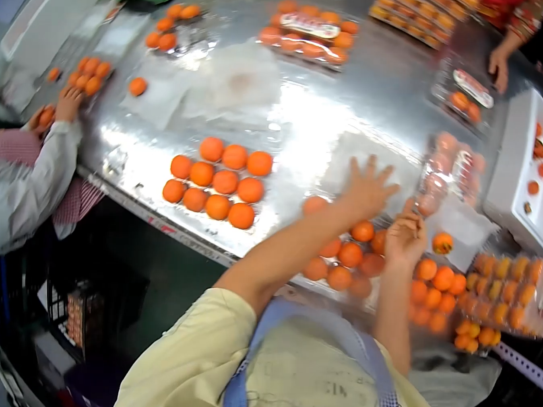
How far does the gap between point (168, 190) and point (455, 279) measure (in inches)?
26.15

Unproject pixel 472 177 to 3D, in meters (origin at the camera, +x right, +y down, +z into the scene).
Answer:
(0.453, -0.067, 0.428)

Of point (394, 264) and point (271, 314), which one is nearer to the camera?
point (271, 314)

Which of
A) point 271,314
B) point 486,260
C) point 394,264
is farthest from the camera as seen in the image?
point 486,260

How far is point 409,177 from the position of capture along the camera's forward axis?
491mm

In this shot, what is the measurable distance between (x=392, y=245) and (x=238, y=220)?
11.27 inches

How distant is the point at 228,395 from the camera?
0.160 m

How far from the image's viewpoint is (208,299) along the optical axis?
0.251 m

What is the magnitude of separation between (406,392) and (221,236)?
0.434 meters

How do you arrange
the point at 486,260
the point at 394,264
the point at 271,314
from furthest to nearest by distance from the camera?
the point at 486,260 > the point at 394,264 > the point at 271,314

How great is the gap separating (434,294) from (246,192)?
0.473m

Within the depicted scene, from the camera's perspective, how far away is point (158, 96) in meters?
0.510

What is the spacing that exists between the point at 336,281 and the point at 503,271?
15.33 inches

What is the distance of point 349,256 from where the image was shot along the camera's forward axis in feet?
1.518

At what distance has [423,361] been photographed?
699 millimetres

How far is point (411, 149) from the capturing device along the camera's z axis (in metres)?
0.492

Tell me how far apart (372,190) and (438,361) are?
840 mm

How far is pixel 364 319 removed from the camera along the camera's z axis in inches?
16.95

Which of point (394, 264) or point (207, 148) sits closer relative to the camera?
point (394, 264)

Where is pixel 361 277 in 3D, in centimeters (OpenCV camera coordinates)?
(18.7, 15.5, 48.1)

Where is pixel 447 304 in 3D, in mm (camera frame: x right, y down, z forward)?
(409, 240, 442)

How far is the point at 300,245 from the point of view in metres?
0.323
